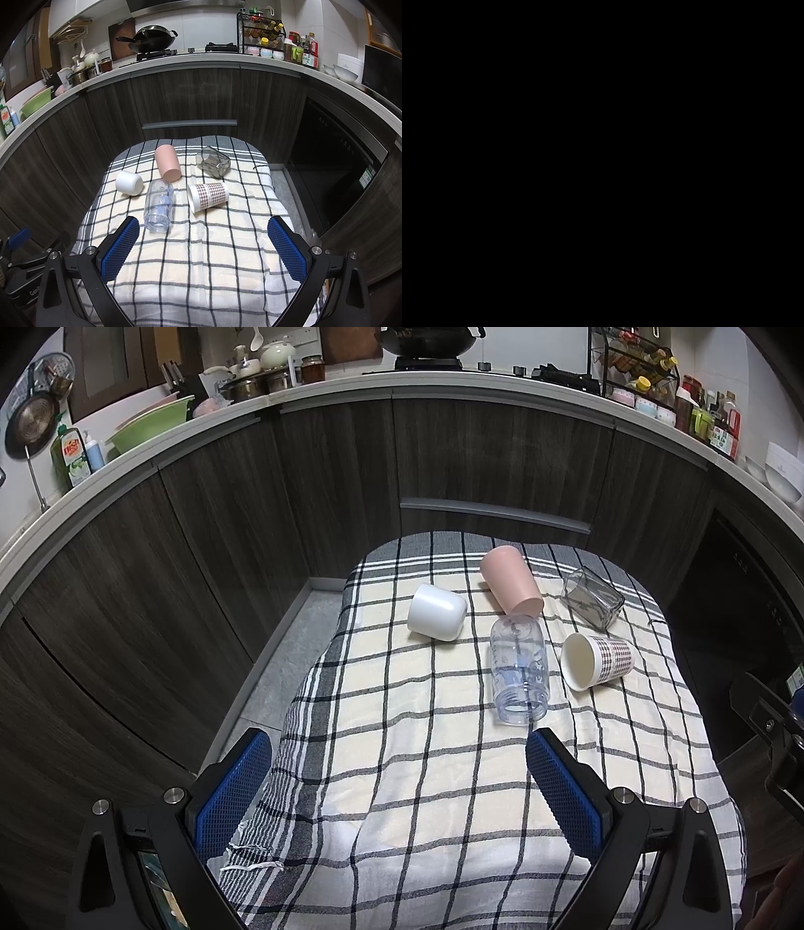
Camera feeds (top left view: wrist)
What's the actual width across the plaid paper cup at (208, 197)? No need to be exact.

2 inches

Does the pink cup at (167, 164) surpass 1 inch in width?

yep

